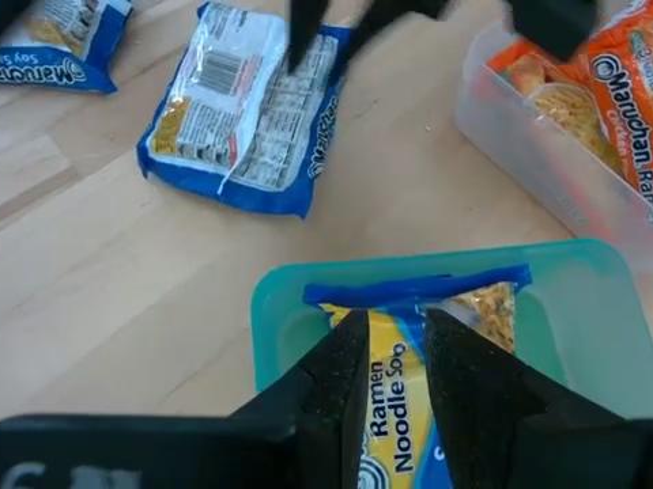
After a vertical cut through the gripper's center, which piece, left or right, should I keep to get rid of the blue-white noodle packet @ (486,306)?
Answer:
left
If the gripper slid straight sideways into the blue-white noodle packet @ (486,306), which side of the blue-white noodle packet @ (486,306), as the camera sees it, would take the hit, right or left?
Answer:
left
